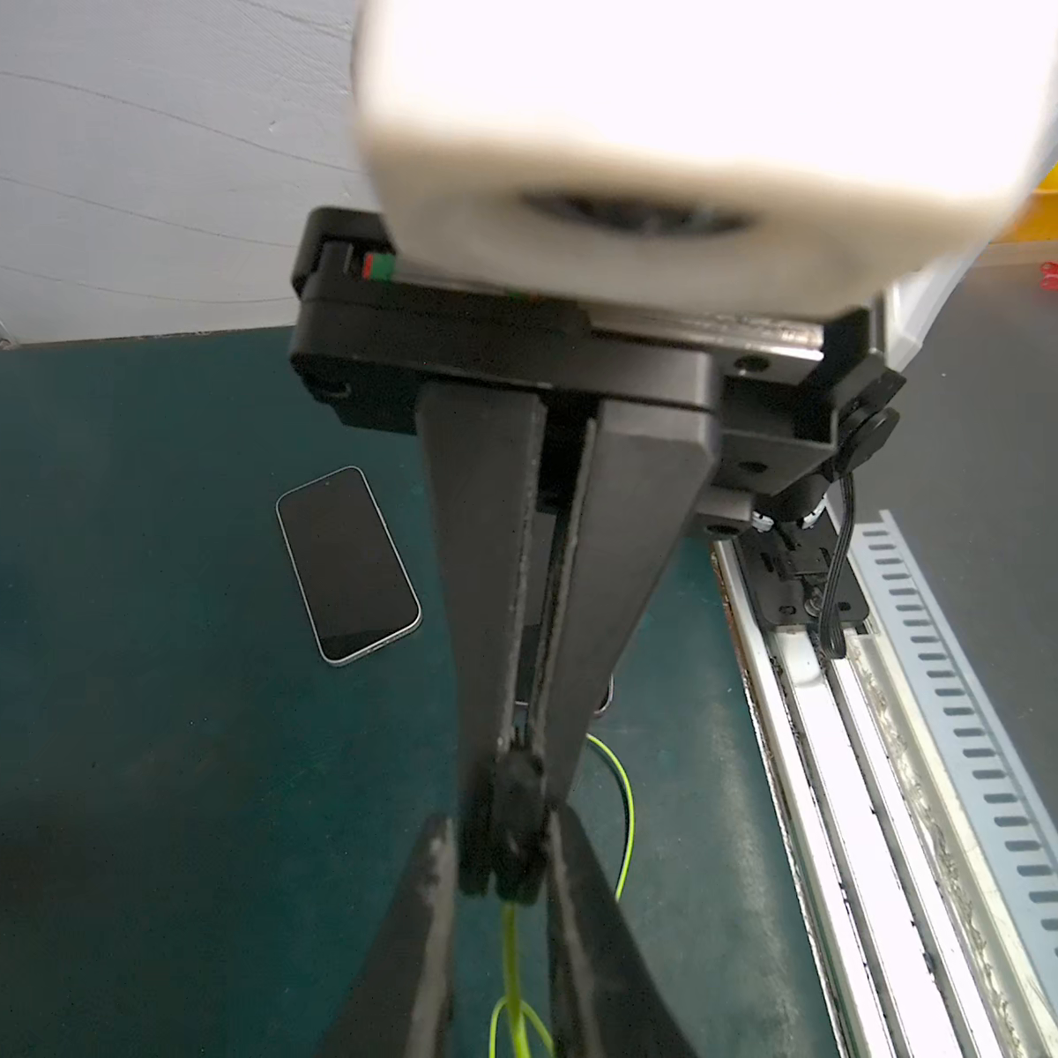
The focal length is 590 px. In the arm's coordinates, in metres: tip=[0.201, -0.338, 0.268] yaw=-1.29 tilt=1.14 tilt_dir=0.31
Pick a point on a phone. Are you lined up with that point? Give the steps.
Phone: pixel (353, 578)
Where the gripper would land if it went straight down: (500, 847)
Gap right in the image ≈ -0.123 m
Gap up in the image ≈ 0.210 m
Image right, in the arm's axes = (cos(yaw), sin(yaw)) = (cos(-1.29), sin(-1.29)) = (0.277, -0.961)
Image up, in the arm's axes = (-sin(yaw), cos(yaw)) = (0.961, 0.277)
Move = gap right × image right + gap up × image up = -0.123 × (0.277, -0.961) + 0.210 × (0.961, 0.277) = (0.168, 0.176) m
Goal = tip + move = (0.201, -0.338) + (0.168, 0.176) = (0.369, -0.162) m
Distance to move = √(0.168² + 0.176²) = 0.243 m
Lined up (within 0.02 m)? 0.243 ≥ 0.02, so no
